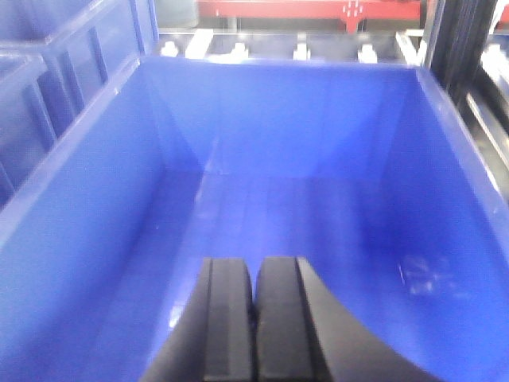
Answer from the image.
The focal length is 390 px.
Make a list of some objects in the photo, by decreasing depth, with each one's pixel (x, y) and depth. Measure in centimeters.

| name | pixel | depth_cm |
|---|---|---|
| blue plastic bin | [82, 44] | 59.8 |
| blue plastic bin | [371, 175] | 55.7 |
| blue plastic bin | [27, 134] | 47.6 |

